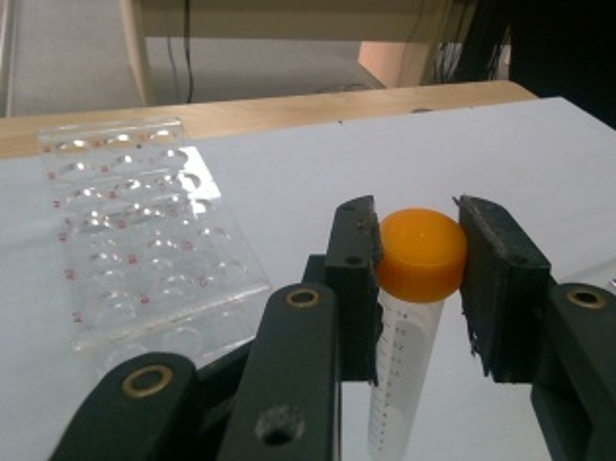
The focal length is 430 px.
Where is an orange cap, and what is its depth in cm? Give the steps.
Position in the image: (423, 239)
Edge pixels: (384, 254), (465, 258)
Span in the image = √((465 - 384)² + (258 - 254)²) = 81 px
True span ≈ 1.8 cm
Distance = focal length · true span / span in the image = 430 · 1.8 / 81 = 9.6 cm
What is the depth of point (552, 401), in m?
0.072
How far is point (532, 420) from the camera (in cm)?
24.9
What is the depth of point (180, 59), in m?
1.545
